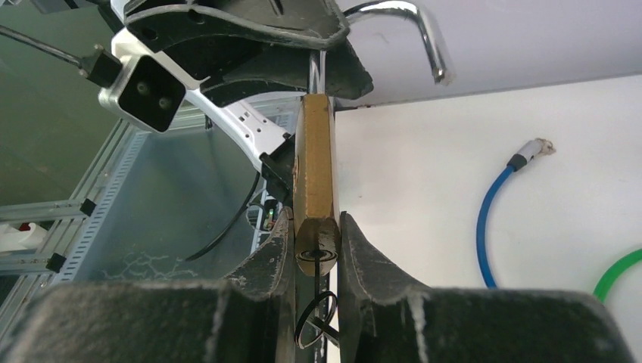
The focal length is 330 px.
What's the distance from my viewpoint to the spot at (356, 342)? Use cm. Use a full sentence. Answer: The distance between the lens and the spot at (356, 342) is 5.9 cm.
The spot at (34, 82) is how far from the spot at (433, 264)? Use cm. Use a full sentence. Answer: The distance from the spot at (433, 264) to the spot at (34, 82) is 152.6 cm.
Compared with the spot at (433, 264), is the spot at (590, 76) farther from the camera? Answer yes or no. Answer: Yes
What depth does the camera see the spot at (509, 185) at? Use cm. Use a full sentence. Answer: Relative to the camera, the spot at (509, 185) sits at a depth of 52.3 cm.
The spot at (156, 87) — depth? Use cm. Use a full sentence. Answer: The distance from the camera to the spot at (156, 87) is 22.3 cm.
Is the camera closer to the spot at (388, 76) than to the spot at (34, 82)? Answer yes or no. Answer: Yes
